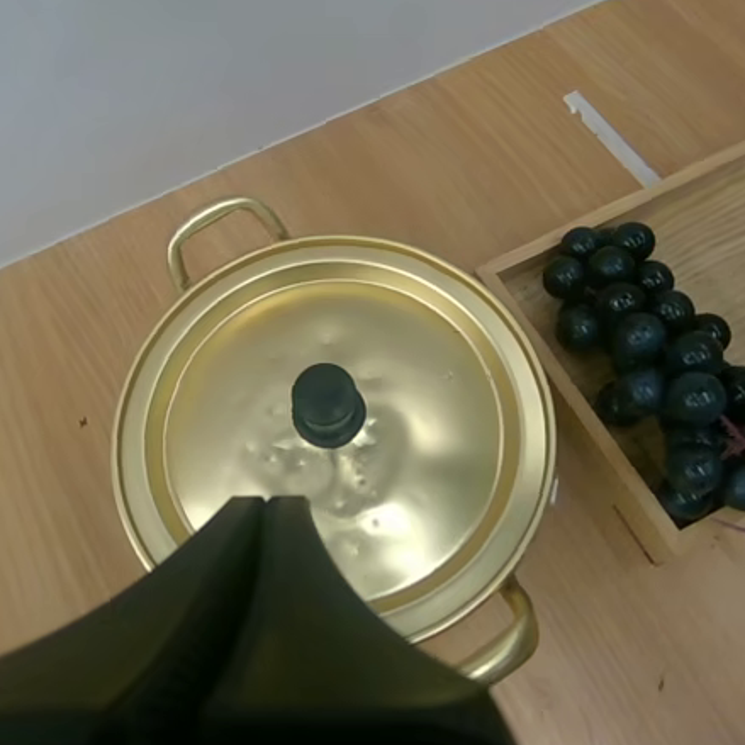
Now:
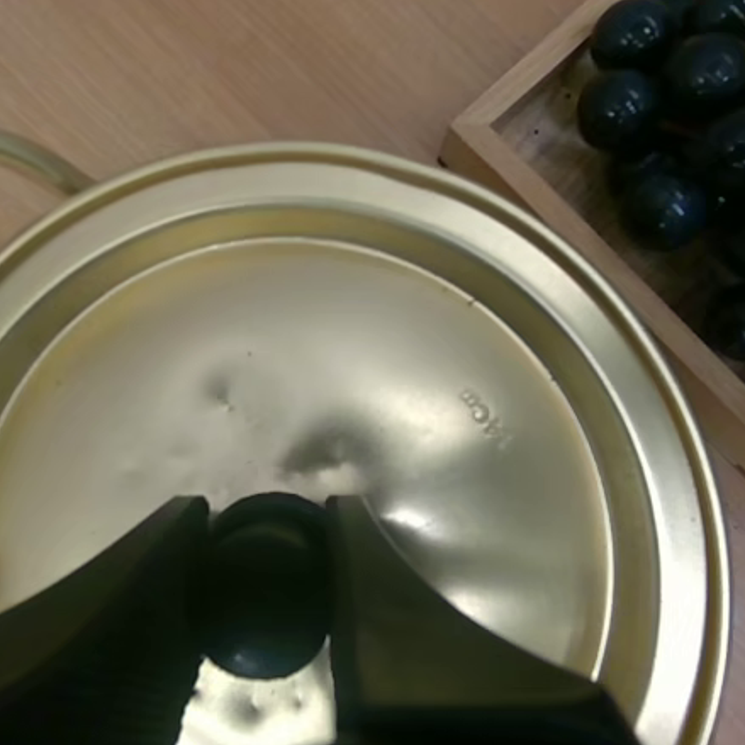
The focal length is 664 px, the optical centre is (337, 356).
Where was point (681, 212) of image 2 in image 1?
[585, 331]
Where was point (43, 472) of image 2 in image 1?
[225, 359]
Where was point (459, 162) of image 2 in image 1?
hidden
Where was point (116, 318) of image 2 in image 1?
[282, 299]
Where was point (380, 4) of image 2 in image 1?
[456, 209]
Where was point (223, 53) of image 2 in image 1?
[362, 214]
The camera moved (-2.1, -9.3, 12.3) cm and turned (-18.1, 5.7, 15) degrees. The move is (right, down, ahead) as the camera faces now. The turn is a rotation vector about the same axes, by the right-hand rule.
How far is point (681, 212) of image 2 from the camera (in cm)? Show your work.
Match in image 1: (585, 331)
Lens distortion: small
Corrected for the turn = (585, 331) rotated by (18.1, -5.7, -15) degrees = (485, 58)
Disparity in x = 485 - 681 = -196 px
Pixels from centre = 485 - 337 = 148 px
Depth = (focal length * move right - pixels from centre * move ahead) / disparity = (664 * (-2.1) - 148 * 12.3) / (-196) = (-1394.4 - 1820.4) / (-196) = -3214.8 / (-196) = 16.4 cm
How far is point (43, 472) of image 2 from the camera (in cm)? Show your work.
Match in image 1: (225, 359)
Lens distortion: small
Corrected for the turn = (225, 359) rotated by (18.1, -5.7, -15) degrees = (126, 183)
Disparity in y = 183 - 472 = -289 px
Pixels from centre = 183 - 356 = -173 px
Depth = (focal length * move down - pixels from centre * move ahead) / disparity = (664 * (-9.3) - (-173) * 12.3) / (-289) = (-6175.2 - (-2127.9)) / (-289) = -4047.3 / (-289) = 14.0 cm
